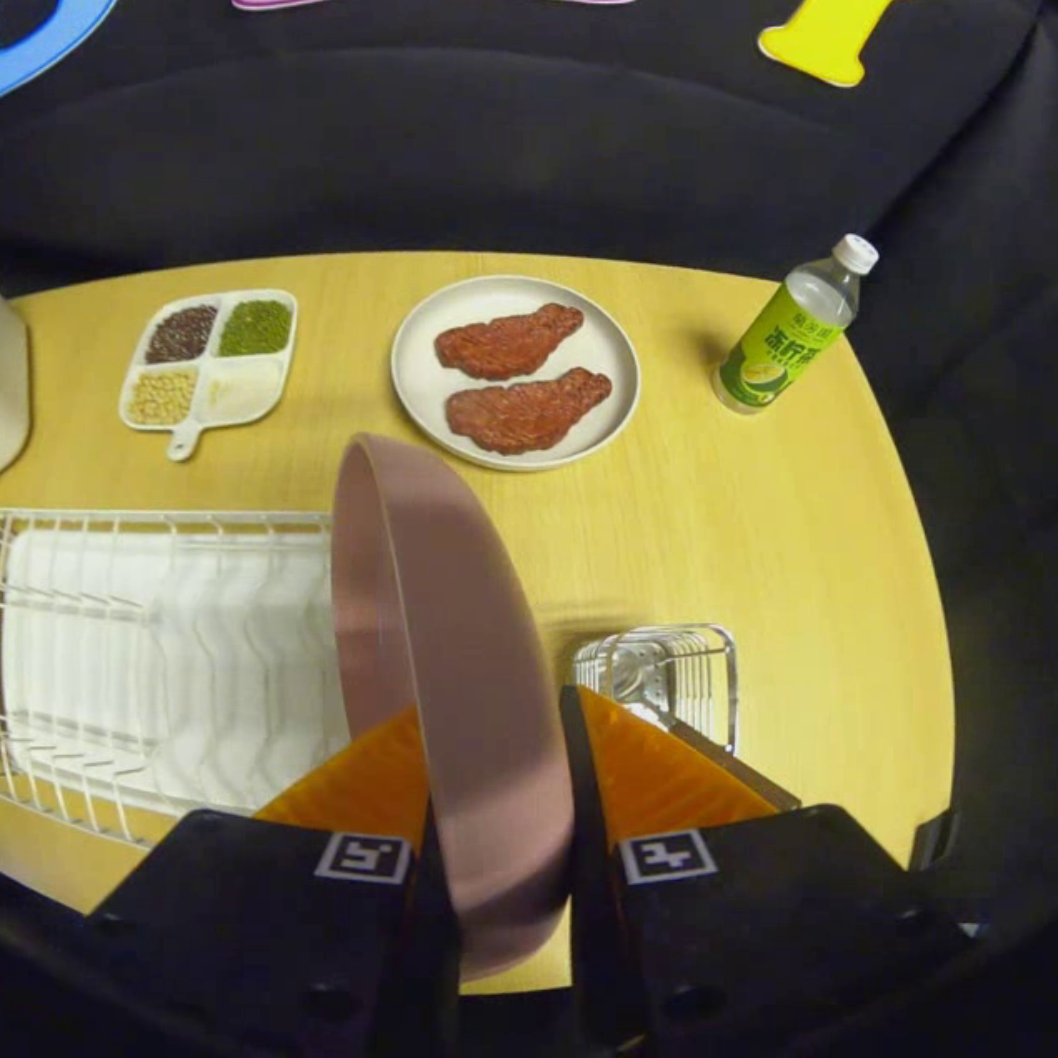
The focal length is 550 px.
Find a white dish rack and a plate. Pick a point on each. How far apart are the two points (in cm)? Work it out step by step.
White dish rack: at (135, 622), depth ≈ 30.4 cm
Plate: at (484, 297), depth ≈ 46.8 cm
Offset across the image ≈ 38.8 cm
Depth offset = 46.8 - 30.4 = 16.4 cm
Total distance = √(offset across the image² + depth offset²) = √(38.8² + 16.4²) = 42.1 cm
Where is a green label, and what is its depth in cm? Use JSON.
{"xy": [780, 344], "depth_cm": 37.9}
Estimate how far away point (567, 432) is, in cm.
41.5
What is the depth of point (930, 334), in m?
0.659
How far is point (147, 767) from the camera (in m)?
0.259
